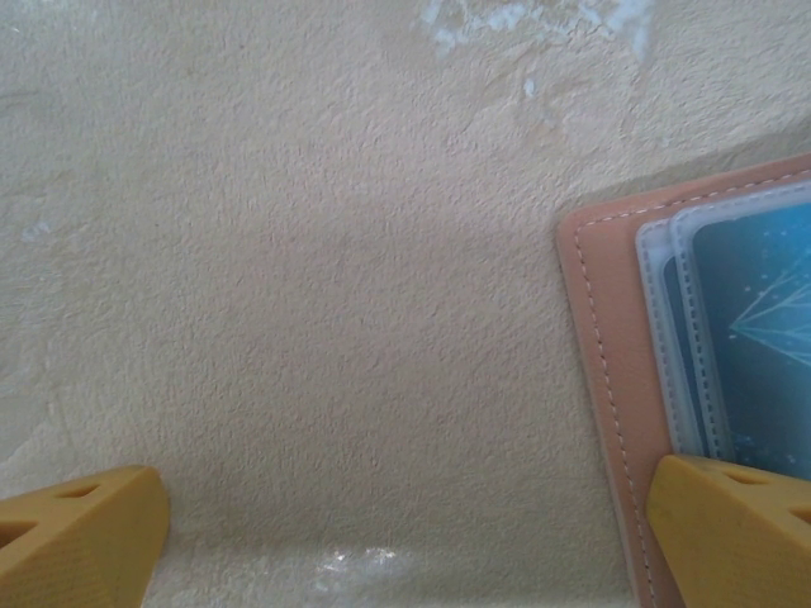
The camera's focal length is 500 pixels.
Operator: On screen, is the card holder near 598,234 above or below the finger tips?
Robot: above
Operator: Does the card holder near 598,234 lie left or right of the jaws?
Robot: right
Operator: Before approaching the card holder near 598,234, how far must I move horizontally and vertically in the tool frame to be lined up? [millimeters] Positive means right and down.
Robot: (36, -43)
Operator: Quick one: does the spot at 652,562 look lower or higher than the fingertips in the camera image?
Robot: lower
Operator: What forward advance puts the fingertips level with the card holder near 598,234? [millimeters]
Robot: 18
